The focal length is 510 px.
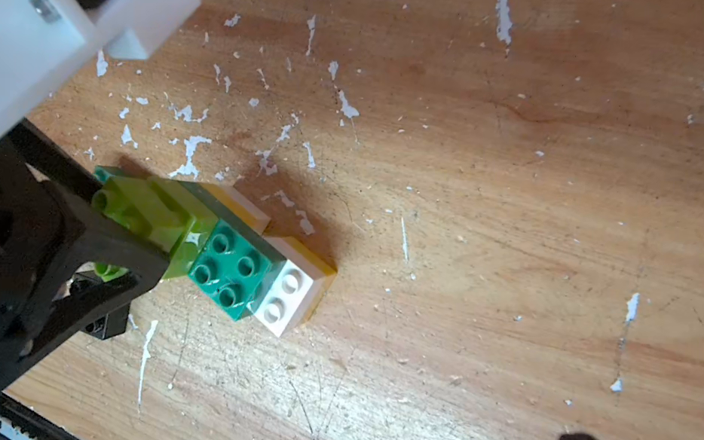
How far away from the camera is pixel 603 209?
0.242 m

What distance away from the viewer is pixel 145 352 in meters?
0.314

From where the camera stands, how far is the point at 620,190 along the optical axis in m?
0.239

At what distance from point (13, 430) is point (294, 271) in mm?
261

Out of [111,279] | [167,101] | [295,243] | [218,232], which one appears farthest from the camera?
[167,101]

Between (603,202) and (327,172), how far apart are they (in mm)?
134

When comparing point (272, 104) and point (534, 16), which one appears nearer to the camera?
point (534, 16)

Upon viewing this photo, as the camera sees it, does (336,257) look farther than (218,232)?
Yes

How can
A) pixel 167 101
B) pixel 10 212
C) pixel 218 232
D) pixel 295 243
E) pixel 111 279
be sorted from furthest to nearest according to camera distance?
pixel 167 101, pixel 295 243, pixel 218 232, pixel 111 279, pixel 10 212

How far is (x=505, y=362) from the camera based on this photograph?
0.255 metres

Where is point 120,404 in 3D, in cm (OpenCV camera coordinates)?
(-14.8, 10.8, 32.0)

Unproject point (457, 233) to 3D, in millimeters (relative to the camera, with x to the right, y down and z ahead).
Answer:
(51, 5, 260)

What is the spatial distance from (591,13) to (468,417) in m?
0.189

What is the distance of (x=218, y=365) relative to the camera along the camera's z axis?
29.9cm

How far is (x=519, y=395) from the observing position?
253mm

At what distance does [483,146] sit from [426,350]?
0.327ft

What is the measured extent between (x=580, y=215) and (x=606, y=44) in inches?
2.94

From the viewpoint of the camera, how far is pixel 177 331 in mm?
307

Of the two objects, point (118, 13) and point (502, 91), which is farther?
point (502, 91)

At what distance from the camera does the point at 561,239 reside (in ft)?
0.809

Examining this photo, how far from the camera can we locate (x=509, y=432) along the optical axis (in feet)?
0.836

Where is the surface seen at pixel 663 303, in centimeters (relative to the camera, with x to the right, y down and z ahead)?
(13.4, 3.2, 23.6)

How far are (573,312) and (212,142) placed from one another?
0.209 m
